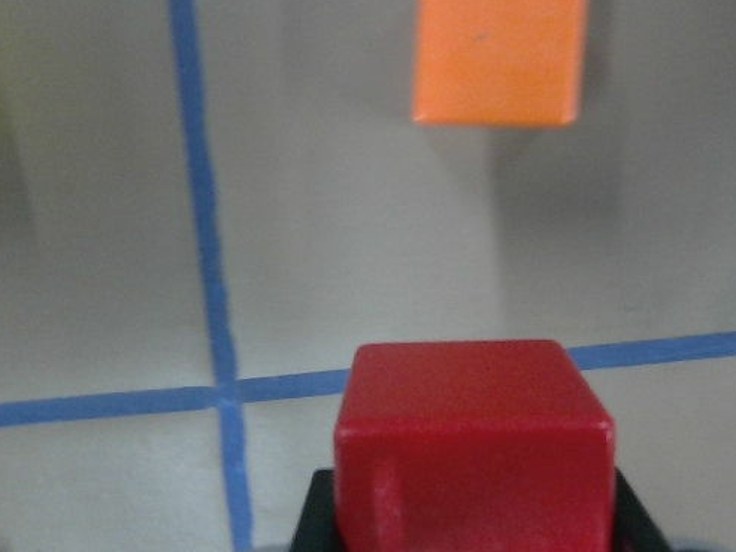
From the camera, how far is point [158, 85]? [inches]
10.3 inches
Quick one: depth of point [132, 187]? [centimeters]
26.9 centimeters
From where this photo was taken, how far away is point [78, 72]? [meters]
0.262 meters
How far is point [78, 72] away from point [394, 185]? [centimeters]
12.4 centimeters
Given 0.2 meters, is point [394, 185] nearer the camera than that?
no
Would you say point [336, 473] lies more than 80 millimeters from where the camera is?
yes
